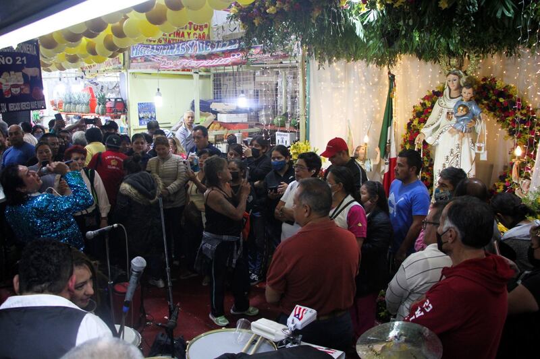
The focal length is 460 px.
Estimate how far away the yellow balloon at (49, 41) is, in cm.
653.7
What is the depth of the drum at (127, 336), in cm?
289.5
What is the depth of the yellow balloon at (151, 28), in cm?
611.3
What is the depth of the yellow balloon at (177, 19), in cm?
532.4
